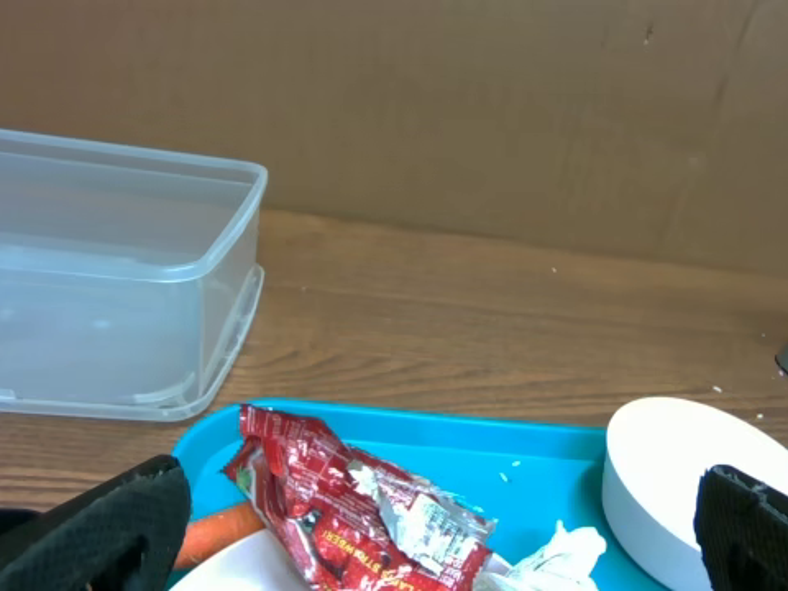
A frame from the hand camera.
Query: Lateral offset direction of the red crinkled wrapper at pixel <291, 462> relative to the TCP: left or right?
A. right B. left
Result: B
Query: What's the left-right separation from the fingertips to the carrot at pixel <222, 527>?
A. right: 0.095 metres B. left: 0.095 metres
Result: B
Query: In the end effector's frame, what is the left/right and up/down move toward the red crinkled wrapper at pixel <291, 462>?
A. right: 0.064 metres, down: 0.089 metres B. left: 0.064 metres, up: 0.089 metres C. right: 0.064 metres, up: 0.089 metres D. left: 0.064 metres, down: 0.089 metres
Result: D
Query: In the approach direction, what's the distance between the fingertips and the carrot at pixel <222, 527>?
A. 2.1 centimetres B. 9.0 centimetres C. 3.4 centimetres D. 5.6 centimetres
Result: B
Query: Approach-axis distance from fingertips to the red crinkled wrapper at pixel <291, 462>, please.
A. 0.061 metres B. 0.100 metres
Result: B
